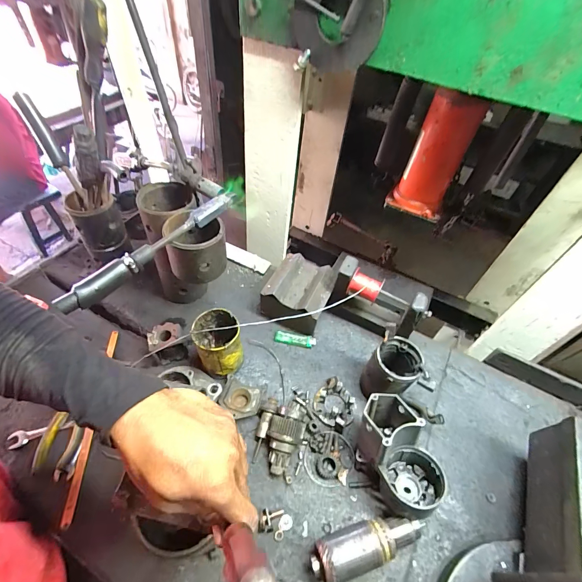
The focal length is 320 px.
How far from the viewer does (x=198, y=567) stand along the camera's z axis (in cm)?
41.3

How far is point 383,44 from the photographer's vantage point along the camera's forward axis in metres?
0.47

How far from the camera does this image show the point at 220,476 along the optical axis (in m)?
0.24

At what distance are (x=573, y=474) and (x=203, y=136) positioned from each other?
2490 millimetres

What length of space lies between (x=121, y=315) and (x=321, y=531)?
0.53m

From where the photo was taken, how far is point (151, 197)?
1.826ft

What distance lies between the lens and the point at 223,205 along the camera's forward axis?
48.7cm

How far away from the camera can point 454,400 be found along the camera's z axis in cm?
58.8

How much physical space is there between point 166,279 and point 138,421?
41.0cm

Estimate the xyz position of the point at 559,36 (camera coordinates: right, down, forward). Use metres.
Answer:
(0.320, -0.304, 0.379)

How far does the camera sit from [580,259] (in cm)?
54.6

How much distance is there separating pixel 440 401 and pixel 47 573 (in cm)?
62.7

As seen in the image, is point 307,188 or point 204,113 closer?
point 307,188

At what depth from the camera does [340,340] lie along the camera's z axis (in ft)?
2.10

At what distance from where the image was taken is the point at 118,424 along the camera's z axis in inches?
9.58

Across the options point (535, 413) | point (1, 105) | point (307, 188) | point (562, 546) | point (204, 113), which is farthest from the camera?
point (204, 113)

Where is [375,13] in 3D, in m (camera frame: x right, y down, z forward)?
(0.115, -0.379, 0.434)

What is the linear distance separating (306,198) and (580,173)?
2.367ft

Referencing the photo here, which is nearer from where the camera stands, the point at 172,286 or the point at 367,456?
the point at 367,456

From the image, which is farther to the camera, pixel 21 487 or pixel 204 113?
pixel 204 113

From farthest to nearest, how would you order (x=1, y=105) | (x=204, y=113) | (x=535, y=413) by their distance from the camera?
(x=204, y=113) > (x=1, y=105) > (x=535, y=413)

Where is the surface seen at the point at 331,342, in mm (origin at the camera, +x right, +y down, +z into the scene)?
(81, 103, 635)

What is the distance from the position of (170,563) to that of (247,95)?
0.77 meters
